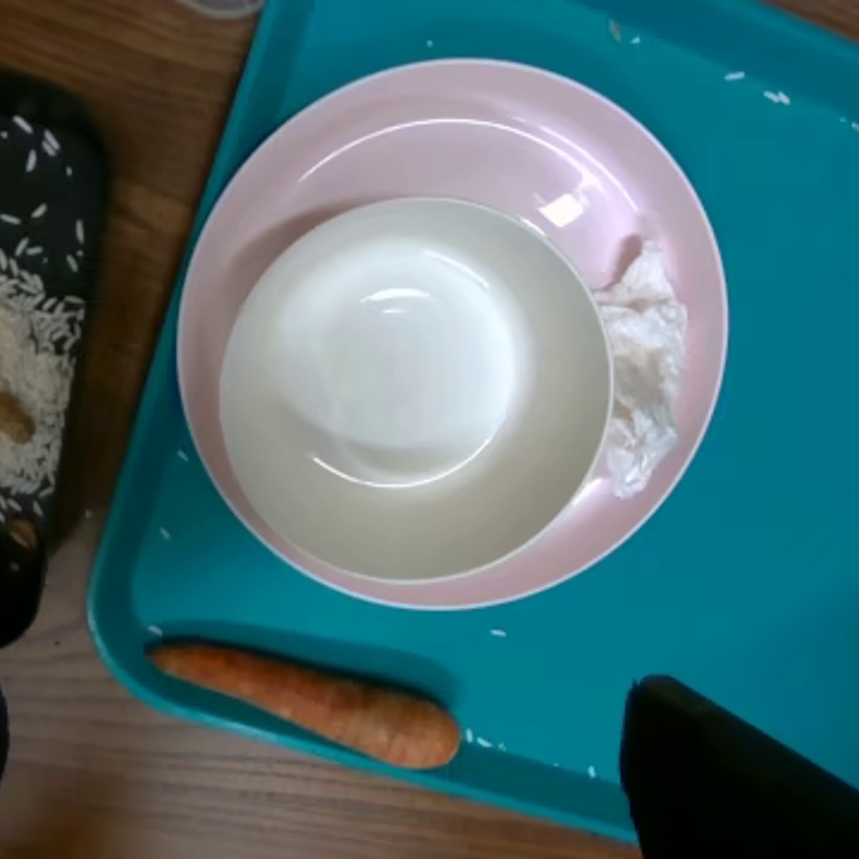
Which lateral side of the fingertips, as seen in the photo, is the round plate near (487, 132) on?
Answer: right
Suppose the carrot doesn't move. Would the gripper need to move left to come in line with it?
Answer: no
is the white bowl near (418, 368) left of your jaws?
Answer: no
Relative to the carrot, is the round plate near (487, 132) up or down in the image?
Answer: up
